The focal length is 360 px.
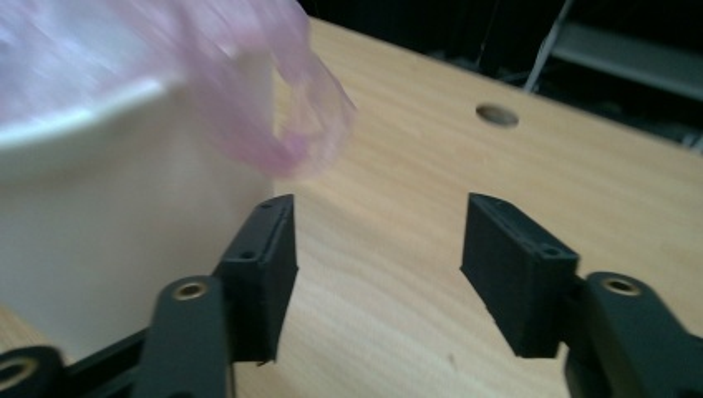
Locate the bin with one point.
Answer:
[125, 206]

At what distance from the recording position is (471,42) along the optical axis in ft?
6.749

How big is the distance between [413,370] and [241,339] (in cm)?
15.4

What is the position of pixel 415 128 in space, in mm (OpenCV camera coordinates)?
(67, -73, 375)

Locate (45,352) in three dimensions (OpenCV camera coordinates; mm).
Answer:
(-47, 24, 55)

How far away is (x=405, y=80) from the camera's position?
1.485 feet

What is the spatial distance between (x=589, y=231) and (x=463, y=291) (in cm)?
13.5

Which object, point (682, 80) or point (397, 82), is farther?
point (682, 80)

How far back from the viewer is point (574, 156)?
14.52 inches

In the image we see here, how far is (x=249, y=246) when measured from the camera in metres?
0.074

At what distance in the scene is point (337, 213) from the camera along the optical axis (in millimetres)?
277

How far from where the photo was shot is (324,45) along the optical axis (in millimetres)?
505

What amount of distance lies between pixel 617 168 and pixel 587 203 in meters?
0.083

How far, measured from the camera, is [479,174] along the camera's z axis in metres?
0.330

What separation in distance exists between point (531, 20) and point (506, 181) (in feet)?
6.298

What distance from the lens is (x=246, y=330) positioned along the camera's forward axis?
0.071 metres

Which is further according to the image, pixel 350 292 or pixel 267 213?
pixel 350 292

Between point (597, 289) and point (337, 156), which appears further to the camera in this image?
point (337, 156)
